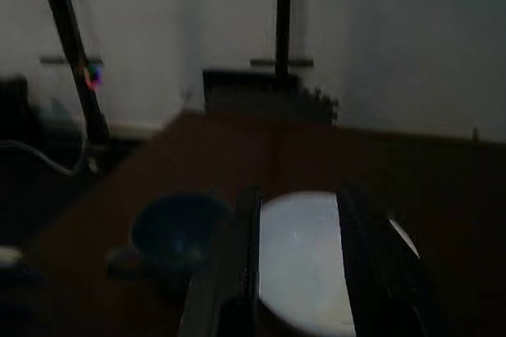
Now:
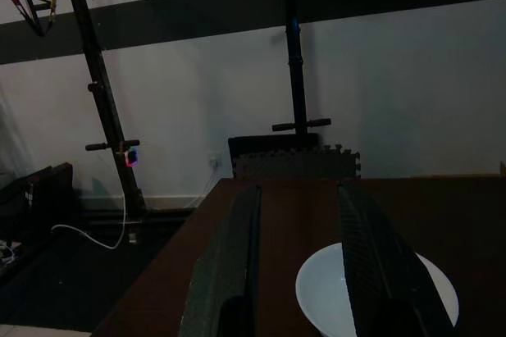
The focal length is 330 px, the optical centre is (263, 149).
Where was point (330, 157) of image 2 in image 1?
[307, 102]
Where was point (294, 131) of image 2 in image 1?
[273, 69]
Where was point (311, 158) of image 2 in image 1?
[287, 100]
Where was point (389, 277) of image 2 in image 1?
on the gripper
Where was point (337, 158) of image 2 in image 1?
[314, 103]
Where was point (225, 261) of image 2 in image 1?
on the gripper
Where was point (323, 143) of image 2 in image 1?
[302, 86]
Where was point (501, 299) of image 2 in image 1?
[467, 271]
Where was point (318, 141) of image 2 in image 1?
[297, 83]
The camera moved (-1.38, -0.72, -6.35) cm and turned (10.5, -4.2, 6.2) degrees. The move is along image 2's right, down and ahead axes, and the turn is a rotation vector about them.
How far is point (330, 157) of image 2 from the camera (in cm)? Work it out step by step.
Match in image 1: (307, 102)
Lens distortion: small
Corrected for the turn = (307, 102) rotated by (-10.5, 4.2, -6.2) degrees = (329, 157)
Disparity in x = 329 - 330 = -1 px, too small to triangulate
Depth by eye ≈ 122.6 cm
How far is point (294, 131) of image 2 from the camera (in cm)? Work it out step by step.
Match in image 1: (273, 69)
Lens distortion: small
Corrected for the turn = (273, 69) rotated by (-10.5, 4.2, -6.2) degrees = (291, 129)
Disparity in x = 291 - 294 = -3 px, too small to triangulate
Depth by eye ≈ 138.8 cm
